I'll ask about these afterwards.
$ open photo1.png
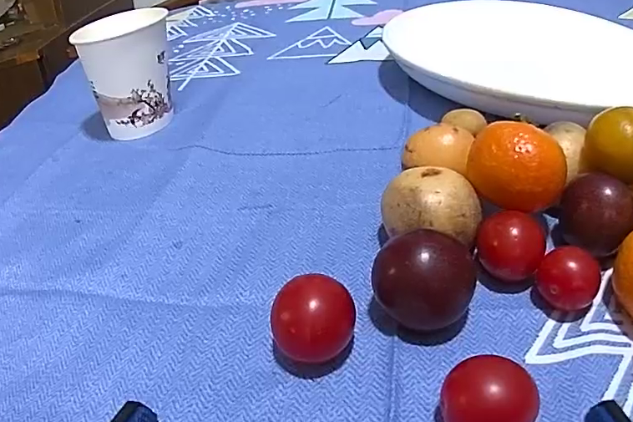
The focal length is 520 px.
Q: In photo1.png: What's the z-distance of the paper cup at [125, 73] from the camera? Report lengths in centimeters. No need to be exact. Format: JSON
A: {"estimate_cm": 30}
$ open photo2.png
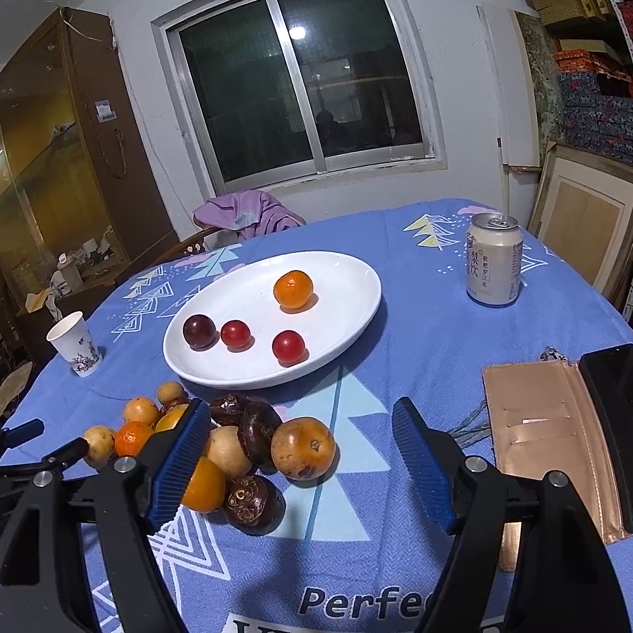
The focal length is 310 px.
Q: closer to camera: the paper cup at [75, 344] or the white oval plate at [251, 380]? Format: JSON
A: {"estimate": "white oval plate"}
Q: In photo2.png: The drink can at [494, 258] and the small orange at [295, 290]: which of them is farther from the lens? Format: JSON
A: {"estimate": "small orange"}
